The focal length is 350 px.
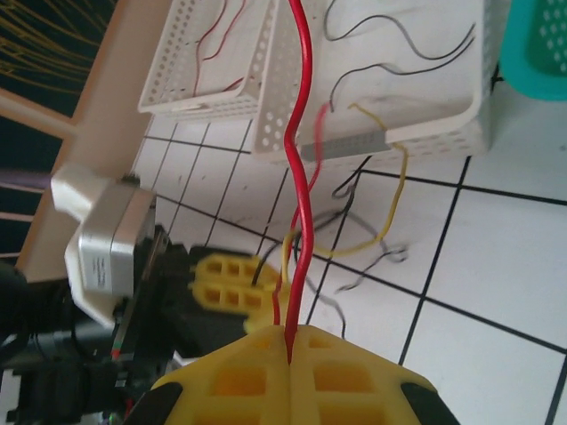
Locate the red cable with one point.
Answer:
(309,66)

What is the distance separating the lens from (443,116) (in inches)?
12.73

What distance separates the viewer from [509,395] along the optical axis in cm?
24.3

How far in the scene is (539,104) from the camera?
27.9cm

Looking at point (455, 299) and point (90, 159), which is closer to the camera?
point (455, 299)

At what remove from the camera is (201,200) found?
20.76 inches

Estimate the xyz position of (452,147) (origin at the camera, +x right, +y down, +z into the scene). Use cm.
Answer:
(13.8, -5.3, 28.6)

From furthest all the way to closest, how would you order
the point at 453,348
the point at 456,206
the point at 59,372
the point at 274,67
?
the point at 59,372, the point at 274,67, the point at 456,206, the point at 453,348

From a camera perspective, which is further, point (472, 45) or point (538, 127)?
point (472, 45)

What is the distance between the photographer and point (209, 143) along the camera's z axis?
0.554 m

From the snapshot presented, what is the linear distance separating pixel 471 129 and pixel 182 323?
0.230 m

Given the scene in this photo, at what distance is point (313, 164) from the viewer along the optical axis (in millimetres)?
398

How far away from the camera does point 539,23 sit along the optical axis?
0.679ft

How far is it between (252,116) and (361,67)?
0.166m

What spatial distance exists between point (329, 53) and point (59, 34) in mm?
525

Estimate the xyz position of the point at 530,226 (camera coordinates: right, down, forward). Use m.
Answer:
(0.185, 0.010, 0.261)

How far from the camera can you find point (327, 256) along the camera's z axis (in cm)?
36.5

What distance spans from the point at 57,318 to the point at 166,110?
1.231 ft
